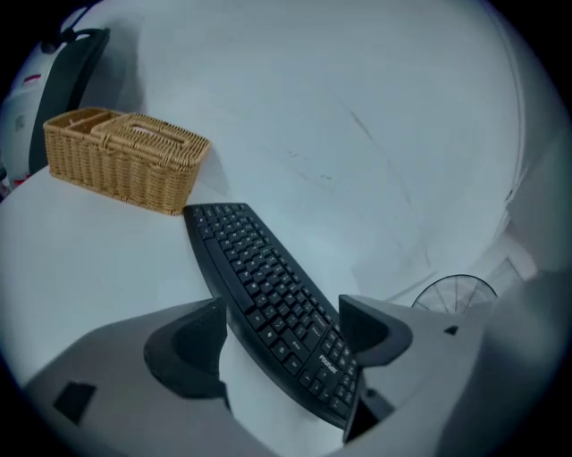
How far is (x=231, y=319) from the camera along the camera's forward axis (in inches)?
5.68

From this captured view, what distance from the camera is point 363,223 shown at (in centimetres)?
37.7

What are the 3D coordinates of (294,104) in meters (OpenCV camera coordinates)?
(0.016, -0.226, 0.192)

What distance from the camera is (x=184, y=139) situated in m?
0.165

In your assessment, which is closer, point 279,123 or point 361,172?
point 279,123

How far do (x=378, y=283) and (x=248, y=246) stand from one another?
783mm

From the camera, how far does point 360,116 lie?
200 mm

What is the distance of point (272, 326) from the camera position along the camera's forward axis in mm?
150

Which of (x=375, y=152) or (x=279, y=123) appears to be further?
(x=375, y=152)

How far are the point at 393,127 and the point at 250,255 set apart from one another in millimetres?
395

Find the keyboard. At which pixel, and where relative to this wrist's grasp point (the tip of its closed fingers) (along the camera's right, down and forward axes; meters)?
(269,294), offset (-0.031, 0.041, 0.070)

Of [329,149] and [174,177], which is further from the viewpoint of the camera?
[329,149]

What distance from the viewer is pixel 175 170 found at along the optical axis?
134mm

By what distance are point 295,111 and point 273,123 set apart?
1.81 inches

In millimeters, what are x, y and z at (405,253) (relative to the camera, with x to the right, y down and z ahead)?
(550, 114, 497)

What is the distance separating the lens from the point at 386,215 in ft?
1.182

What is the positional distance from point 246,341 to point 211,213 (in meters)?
0.203

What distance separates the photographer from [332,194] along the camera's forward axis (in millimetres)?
313
